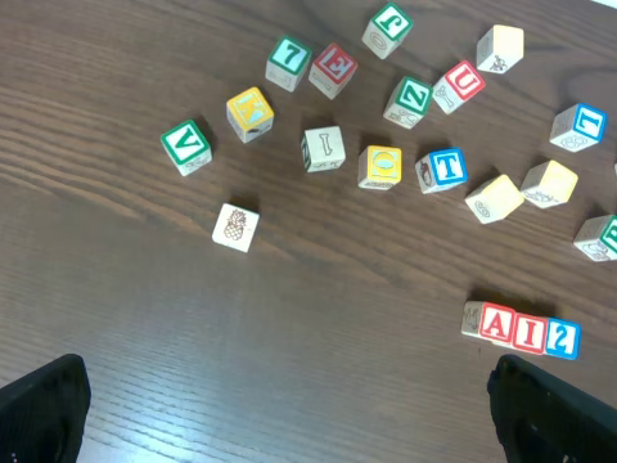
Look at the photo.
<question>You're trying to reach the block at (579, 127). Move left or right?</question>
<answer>Right</answer>
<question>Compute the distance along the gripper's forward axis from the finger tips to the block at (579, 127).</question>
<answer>Roughly 31.4cm</answer>
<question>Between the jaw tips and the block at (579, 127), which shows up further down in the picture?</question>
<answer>The jaw tips</answer>
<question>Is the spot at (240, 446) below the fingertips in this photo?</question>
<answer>Yes</answer>
